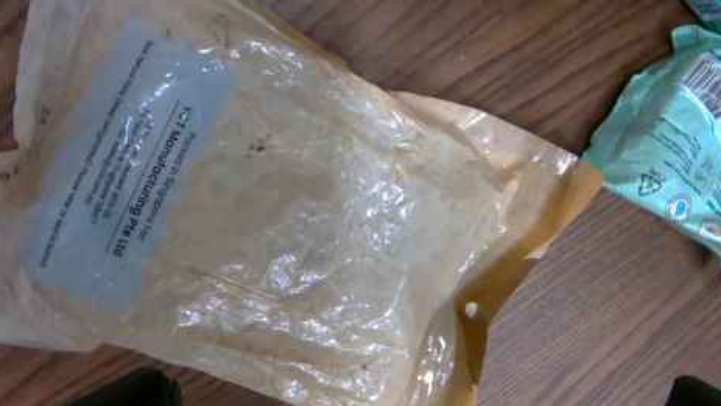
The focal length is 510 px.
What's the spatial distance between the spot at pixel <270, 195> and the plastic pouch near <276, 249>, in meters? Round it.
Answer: approximately 0.02 metres
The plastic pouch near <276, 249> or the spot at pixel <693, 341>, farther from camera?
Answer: the spot at pixel <693, 341>
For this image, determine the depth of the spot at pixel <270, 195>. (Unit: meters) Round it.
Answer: approximately 0.16 metres
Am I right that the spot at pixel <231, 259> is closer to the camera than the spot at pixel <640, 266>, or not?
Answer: yes
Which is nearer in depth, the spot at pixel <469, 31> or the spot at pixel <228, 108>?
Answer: the spot at pixel <228, 108>
